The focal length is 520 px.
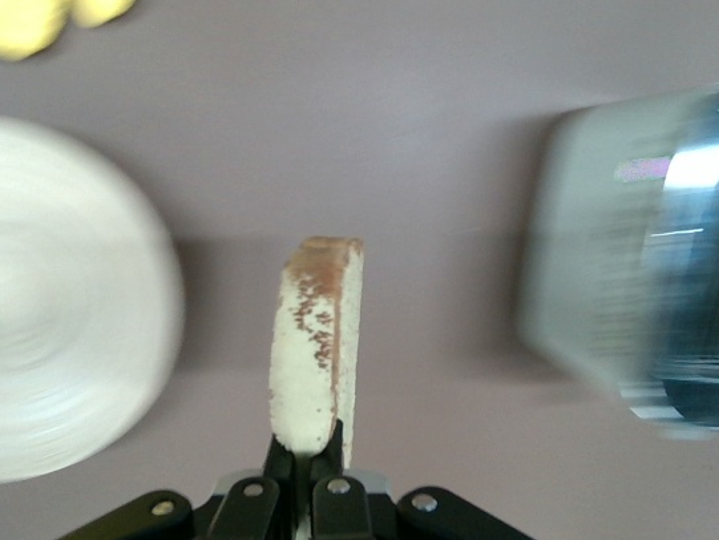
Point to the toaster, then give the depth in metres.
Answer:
(657,257), 0.353 metres

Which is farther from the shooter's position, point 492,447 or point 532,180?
point 492,447

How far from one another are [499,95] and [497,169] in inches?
2.77

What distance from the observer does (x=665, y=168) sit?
34.7 centimetres

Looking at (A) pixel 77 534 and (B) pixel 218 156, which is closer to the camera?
(A) pixel 77 534

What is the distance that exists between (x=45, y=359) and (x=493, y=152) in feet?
1.493

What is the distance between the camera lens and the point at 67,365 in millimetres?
448

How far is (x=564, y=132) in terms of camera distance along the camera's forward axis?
19.57 inches

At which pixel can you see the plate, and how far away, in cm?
[20, 303], 43.1 cm

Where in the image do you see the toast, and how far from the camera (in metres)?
(316,343), 0.136 metres

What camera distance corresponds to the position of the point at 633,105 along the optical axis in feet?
1.357

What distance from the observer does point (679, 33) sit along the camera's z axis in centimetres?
51.3

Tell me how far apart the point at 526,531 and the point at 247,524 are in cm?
58.9

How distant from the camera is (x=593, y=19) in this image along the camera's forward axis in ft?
1.622

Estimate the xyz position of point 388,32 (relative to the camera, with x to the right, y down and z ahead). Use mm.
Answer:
(26, -216, 463)

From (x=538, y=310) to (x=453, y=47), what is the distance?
26.0cm

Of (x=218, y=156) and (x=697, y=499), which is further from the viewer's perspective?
(x=697, y=499)

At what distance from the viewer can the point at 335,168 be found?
1.567 ft

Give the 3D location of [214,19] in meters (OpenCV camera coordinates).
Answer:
(-0.125, -0.217, 0.434)

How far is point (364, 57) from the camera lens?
18.23 inches
